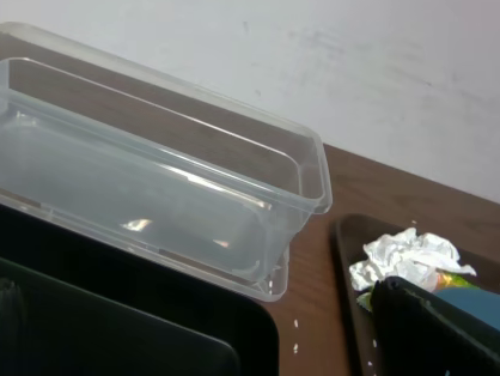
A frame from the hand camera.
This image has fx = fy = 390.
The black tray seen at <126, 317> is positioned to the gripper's left.
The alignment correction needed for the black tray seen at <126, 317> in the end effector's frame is 1.9 in to the left and 5.7 in down.
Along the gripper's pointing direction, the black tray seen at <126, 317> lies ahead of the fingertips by 4.8 in.
